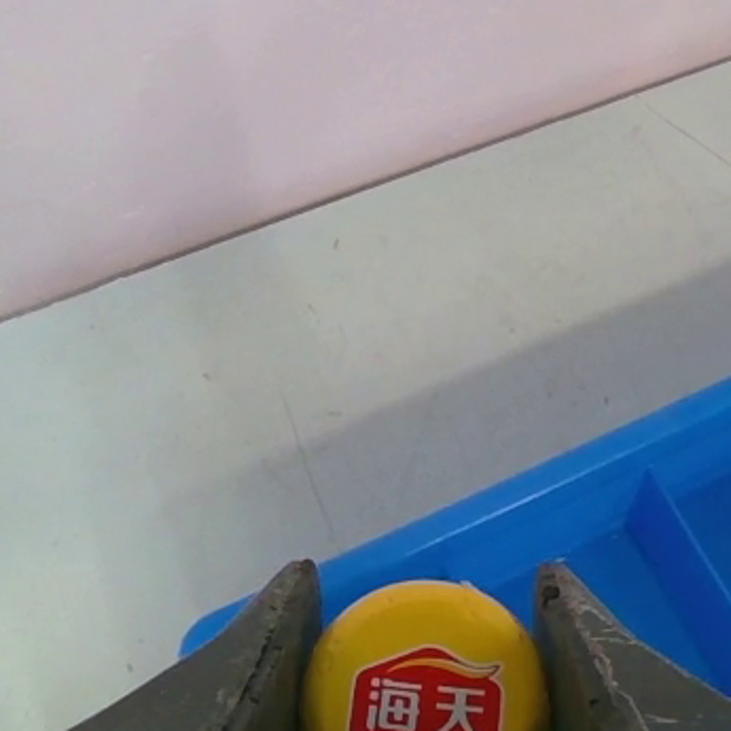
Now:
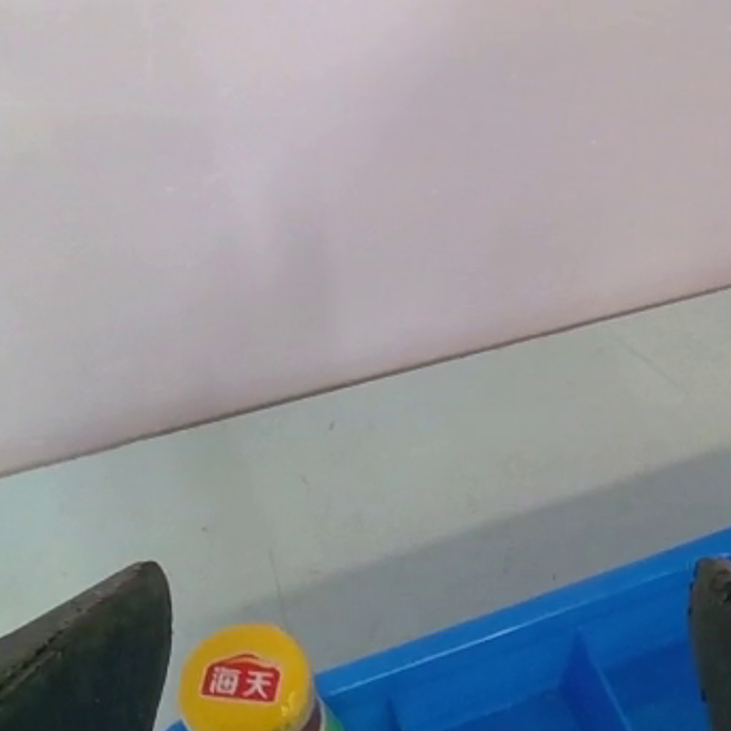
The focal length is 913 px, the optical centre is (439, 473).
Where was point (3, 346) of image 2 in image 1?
out of view
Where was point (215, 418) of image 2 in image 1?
[201, 246]
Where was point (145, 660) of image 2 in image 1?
on the gripper
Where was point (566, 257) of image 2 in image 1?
[597, 14]
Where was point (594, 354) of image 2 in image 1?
[632, 135]
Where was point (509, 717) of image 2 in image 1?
[569, 560]
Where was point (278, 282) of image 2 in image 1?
[257, 73]
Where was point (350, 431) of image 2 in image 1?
[359, 248]
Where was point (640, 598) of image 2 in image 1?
[719, 423]
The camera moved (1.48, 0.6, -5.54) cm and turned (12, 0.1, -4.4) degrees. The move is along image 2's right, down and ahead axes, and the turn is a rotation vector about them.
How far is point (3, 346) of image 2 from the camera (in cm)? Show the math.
In image 1: out of view, so can't triangulate
Estimated depth ≈ 44.5 cm
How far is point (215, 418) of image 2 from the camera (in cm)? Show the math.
In image 1: (201, 246)
Lens distortion: small
Without the rotation = (201, 246) rotated by (-12, -0.1, 4.4) degrees = (217, 425)
Disparity in y = 425 - 418 = 7 px, too small to triangulate
Estimated depth ≈ 53.2 cm
